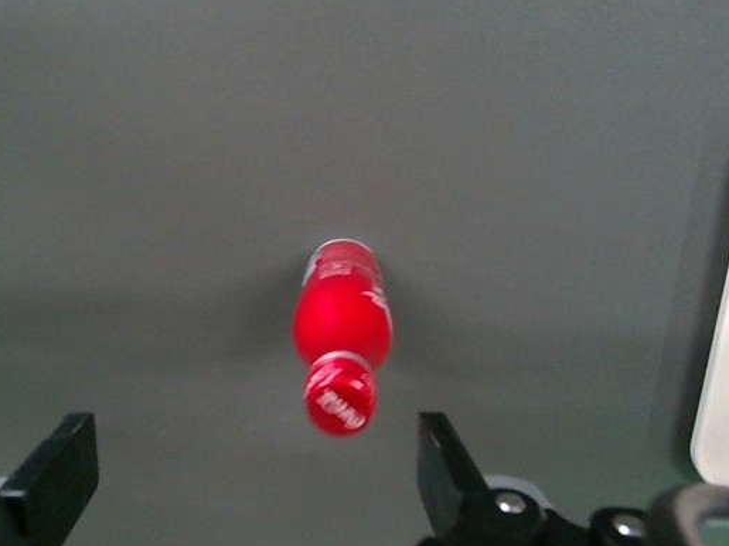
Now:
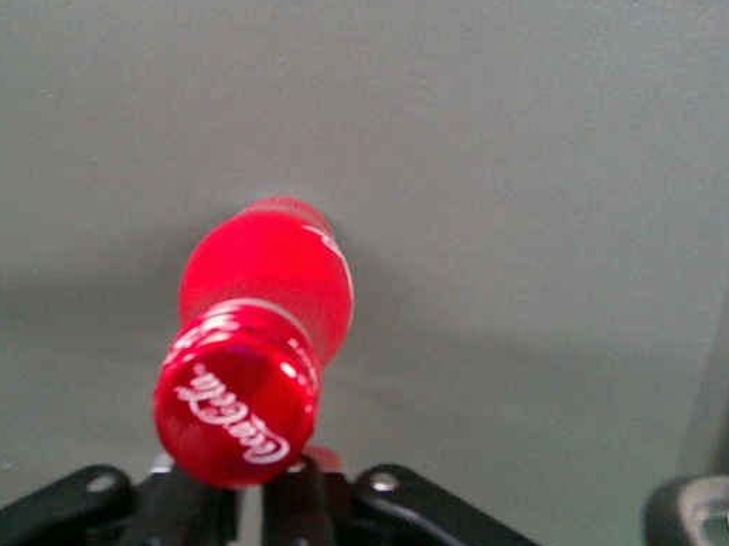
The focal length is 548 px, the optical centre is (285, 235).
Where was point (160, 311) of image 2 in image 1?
[262, 325]
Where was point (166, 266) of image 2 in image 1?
[264, 294]
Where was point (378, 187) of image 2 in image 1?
[408, 233]
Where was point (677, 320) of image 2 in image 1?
[638, 317]
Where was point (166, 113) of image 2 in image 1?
[260, 193]
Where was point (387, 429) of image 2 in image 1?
[425, 403]
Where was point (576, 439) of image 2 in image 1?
[568, 407]
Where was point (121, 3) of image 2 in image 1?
[227, 123]
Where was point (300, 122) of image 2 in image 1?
[351, 193]
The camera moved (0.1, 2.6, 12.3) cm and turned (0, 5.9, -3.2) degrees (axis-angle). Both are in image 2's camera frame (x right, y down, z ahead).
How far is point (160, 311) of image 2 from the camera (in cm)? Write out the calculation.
Match in image 1: (262, 325)
Lens distortion: small
With the camera's turn undone = (262, 325) rotated by (0, -5.9, 3.2) degrees = (200, 323)
Shift in x = 200 − 160 = 40 px
Pixels from centre = 200 − 285 = -85 px
Depth = (focal length × move right − pixels from centre × move ahead) / shift = (548 × 0.1 − (-85) × 12.3) / 40 = (54.8 − (-1045.5)) / 40 = 1100.3 / 40 = 27.5 cm
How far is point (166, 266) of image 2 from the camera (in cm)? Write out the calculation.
Match in image 1: (264, 294)
Lens distortion: small
With the camera's turn undone = (264, 294) rotated by (0, -5.9, 3.2) degrees = (204, 292)
Shift in x = 204 − 166 = 38 px
Pixels from centre = 204 − 285 = -81 px
Depth = (focal length × move right − pixels from centre × move ahead) / shift = (548 × 0.1 − (-81) × 12.3) / 38 = (54.8 − (-996.3)) / 38 = 1051.1 / 38 = 27.7 cm
